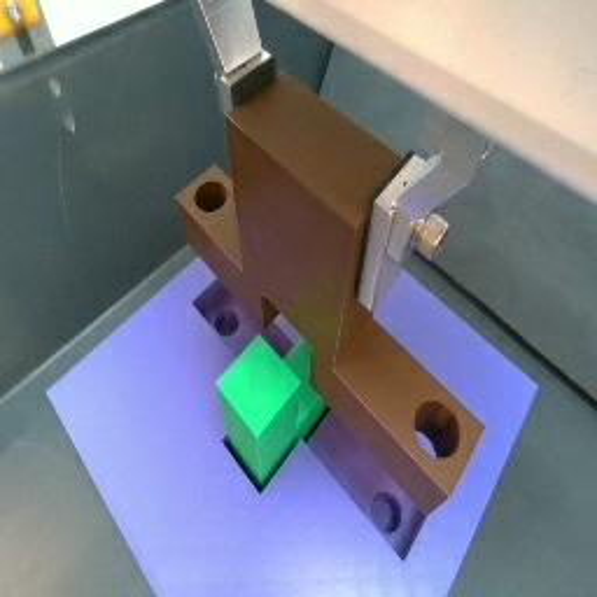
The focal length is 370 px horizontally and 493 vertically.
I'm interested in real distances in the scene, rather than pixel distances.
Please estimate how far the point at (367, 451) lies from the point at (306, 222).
157 mm
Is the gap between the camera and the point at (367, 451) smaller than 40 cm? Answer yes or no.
yes
